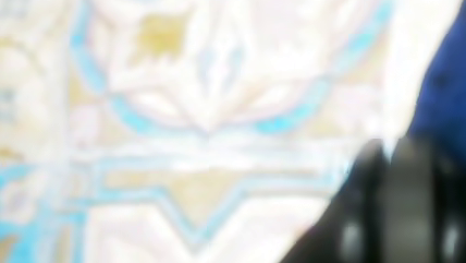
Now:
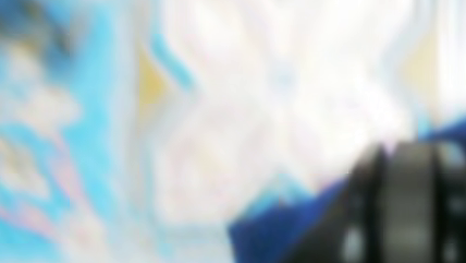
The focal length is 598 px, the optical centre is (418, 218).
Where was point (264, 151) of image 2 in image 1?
out of view
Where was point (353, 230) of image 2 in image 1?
on the gripper
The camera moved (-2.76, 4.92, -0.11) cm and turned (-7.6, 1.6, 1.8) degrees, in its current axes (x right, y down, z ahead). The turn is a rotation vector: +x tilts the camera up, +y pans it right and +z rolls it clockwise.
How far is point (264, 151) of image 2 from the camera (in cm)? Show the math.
Same point in image 1: out of view, so can't triangulate
Depth ~ 13.9 cm
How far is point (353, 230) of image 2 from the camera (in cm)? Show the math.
Same point in image 1: it moves with the camera, so can't triangulate
Depth ~ 9.2 cm
